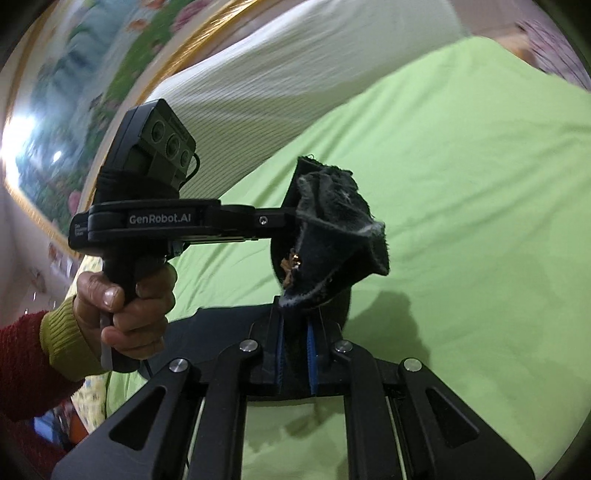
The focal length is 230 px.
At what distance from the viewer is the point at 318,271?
0.313 ft

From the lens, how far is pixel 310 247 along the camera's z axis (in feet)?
0.308

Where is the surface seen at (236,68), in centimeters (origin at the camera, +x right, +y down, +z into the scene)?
(-15.3, -46.1, 44.4)

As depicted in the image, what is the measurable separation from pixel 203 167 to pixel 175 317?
42.9 centimetres

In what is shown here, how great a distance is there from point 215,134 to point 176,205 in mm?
545

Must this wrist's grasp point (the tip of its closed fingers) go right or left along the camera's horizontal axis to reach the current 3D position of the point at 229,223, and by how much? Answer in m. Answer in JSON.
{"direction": "left", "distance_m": 0.036}

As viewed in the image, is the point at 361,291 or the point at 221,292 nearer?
the point at 361,291

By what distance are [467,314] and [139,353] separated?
265mm

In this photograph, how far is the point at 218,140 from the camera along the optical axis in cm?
55.5

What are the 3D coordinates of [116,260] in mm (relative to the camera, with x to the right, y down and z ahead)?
(-123, 12, 118)

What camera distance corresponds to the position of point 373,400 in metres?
0.051

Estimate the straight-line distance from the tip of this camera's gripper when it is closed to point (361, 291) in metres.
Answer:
0.115

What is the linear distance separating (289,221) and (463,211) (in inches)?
7.54

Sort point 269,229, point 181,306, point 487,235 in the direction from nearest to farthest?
point 269,229
point 487,235
point 181,306

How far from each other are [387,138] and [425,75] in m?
0.249

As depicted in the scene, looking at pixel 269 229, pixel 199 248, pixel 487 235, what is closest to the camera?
pixel 269 229

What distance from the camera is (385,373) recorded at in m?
0.067

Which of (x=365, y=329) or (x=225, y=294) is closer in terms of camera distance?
(x=365, y=329)

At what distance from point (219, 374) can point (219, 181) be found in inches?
25.93

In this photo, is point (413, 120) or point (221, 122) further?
point (221, 122)

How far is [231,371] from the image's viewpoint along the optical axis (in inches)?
2.52

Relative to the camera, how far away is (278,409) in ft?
0.623

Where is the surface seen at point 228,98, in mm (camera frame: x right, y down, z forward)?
(-175, -382, 485)

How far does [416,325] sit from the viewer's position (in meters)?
0.166

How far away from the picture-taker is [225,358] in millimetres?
71

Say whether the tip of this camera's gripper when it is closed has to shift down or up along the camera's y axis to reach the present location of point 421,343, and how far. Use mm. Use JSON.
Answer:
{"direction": "down", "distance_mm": 47}

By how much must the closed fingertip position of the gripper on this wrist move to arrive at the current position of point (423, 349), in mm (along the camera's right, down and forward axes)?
(106, 51, 20)
